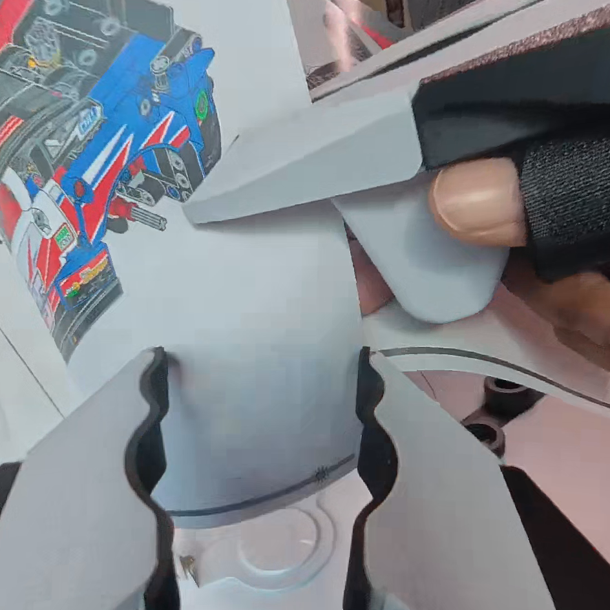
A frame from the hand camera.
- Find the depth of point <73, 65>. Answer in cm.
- The camera is 14.0 centimetres from point <73, 65>.
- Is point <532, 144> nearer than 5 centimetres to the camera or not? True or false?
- False.
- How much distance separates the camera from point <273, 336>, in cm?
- 14.6 centimetres, roughly.
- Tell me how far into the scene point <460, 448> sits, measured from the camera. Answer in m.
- Estimated at 0.096 metres.
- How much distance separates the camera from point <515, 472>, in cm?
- Roughly 9.0 centimetres.
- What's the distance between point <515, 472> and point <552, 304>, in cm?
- Looks like 7.5 centimetres.
